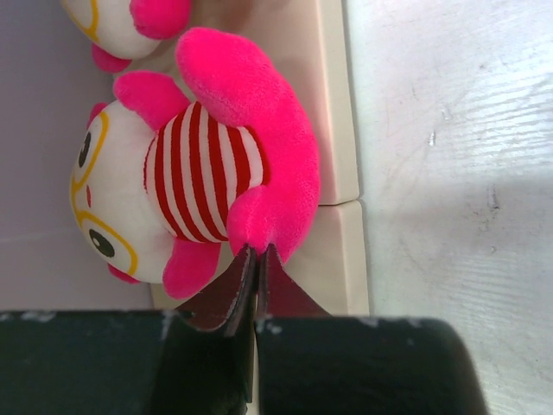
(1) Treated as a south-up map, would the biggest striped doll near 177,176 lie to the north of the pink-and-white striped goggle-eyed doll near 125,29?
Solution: yes
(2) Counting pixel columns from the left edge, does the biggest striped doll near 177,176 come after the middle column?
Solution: no
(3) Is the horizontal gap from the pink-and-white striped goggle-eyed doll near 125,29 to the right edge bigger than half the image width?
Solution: yes
